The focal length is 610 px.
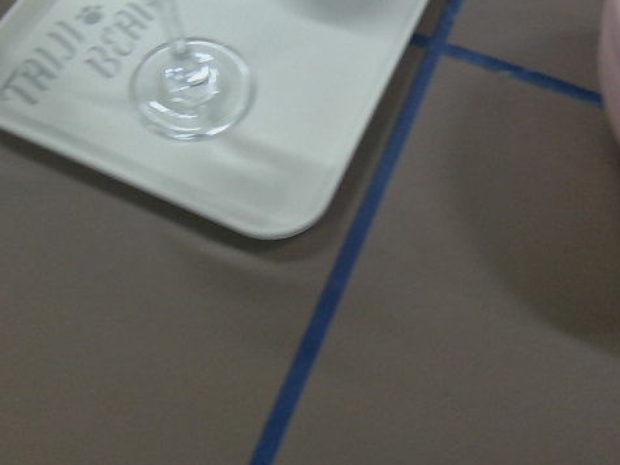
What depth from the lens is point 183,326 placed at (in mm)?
317

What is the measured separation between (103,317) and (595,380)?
0.253 metres

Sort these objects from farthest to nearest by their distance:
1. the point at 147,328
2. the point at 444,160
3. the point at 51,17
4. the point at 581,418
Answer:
the point at 51,17, the point at 444,160, the point at 147,328, the point at 581,418

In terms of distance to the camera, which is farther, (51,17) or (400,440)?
(51,17)

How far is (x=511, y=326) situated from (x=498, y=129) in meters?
0.118

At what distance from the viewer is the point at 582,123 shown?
350mm

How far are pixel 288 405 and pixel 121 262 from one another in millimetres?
120

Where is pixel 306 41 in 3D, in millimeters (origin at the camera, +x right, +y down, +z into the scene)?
(-2, -120, 380)

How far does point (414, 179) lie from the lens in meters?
0.344

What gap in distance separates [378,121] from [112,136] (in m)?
0.158

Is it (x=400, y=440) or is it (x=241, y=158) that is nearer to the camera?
(x=400, y=440)

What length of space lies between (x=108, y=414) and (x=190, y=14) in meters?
0.249

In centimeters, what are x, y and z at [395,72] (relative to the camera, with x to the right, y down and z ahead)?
(5.2, -9.8, 37.1)

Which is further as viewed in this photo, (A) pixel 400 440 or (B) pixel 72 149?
(B) pixel 72 149

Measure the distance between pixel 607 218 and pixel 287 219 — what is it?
0.176 metres

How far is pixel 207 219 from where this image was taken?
34.0cm

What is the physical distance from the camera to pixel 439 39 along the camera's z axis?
0.380 meters

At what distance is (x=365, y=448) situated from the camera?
0.952ft

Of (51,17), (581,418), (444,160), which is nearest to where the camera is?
(581,418)

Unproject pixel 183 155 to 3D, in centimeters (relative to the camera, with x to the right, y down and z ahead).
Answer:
(-7.4, -4.5, 35.7)

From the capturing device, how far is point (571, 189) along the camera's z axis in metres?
0.336

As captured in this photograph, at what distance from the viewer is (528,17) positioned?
1.246ft

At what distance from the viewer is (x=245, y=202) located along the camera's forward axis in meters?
0.342
